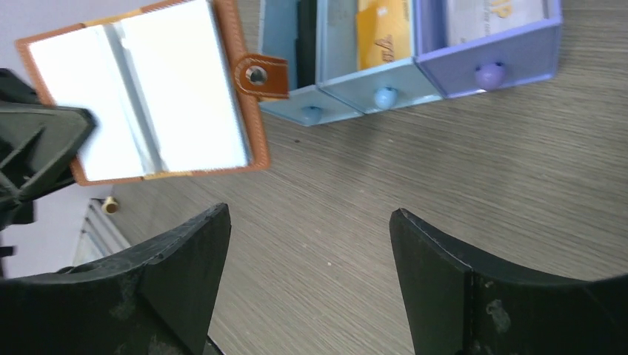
Question: What depth would a depth sensor at the camera report for the spot at (461, 31) (m)?
Answer: 0.240 metres

Question: Depth-wise, which is further back, the spot at (381, 267) or the spot at (514, 110)?
Answer: The spot at (381, 267)

Question: Between the spot at (302, 93) and the spot at (160, 283), which is nearer the lens?
Answer: The spot at (160, 283)

Question: Say which is nearer to the lens: the spot at (206, 62) or the spot at (340, 56).
Answer: The spot at (206, 62)

Question: how far apart the spot at (381, 267) and the spot at (461, 31)
Measure in m.
Answer: 0.200 metres

